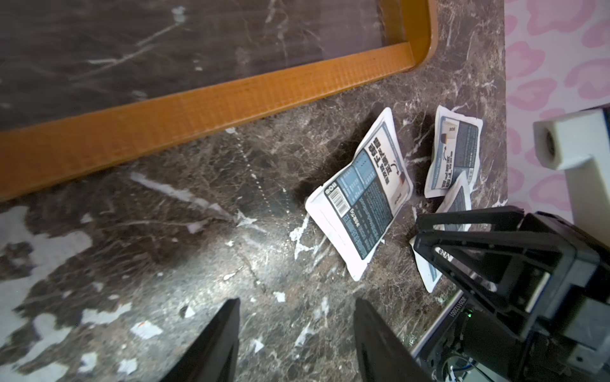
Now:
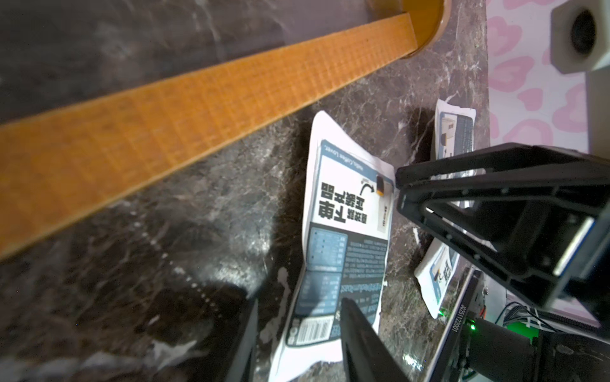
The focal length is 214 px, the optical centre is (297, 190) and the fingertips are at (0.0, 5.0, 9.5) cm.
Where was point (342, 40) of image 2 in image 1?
[357, 58]
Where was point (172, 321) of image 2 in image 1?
[247, 202]
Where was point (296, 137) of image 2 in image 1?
[324, 116]
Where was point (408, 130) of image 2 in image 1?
[412, 127]
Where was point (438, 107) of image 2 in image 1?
[439, 112]
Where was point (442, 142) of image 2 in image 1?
[442, 140]
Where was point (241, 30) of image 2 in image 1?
[299, 52]
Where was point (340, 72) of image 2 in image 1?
[354, 76]
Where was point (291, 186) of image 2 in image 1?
[318, 146]
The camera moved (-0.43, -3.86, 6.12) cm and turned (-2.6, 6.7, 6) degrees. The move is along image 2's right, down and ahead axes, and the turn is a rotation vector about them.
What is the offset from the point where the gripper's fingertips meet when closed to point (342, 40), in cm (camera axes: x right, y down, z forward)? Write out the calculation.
Same point in image 1: (357, 58)
Lens distortion: small
Without the rotation = (357, 58) rotated by (2.6, -6.7, -6) degrees = (318, 43)
Shift in x = 318 - 342 = -24 px
Pixels from centre = 318 - 297 = 21 px
Depth = (focal length × move right - pixels from centre × move ahead) / shift = (214 × (-0.43) - 21 × 6.12) / (-24) = (-92.02 - 128.52) / (-24) = -220.54 / (-24) = 9.2 cm
Right of the camera ≈ 1.9 cm
Down from the camera ≈ -6.1 cm
From the fingertips = (right, down, depth) - fingertips = (1.9, -6.1, 9.2) - (0.0, 5.0, 9.5) = (1.9, -11.1, -0.3) cm
Between the fingers? no
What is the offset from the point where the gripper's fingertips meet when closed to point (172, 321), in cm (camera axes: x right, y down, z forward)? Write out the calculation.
Same point in image 1: (247, 202)
Lens distortion: small
Without the rotation = (247, 202) rotated by (2.6, -6.7, -6) degrees = (221, 199)
Shift in y = 199 - 321 = -122 px
Pixels from centre = 199 - 190 = 9 px
Depth = (focal length × move down - pixels from centre × move ahead) / shift = (214 × (-3.86) - 9 × 6.12) / (-122) = (-826.04 - 55.08) / (-122) = -881.12 / (-122) = 7.2 cm
Right of the camera ≈ -4.3 cm
Down from the camera ≈ 4.1 cm
From the fingertips = (right, down, depth) - fingertips = (-4.3, 4.1, 7.2) - (0.0, 5.0, 9.5) = (-4.3, -0.9, -2.3) cm
Between the fingers? no
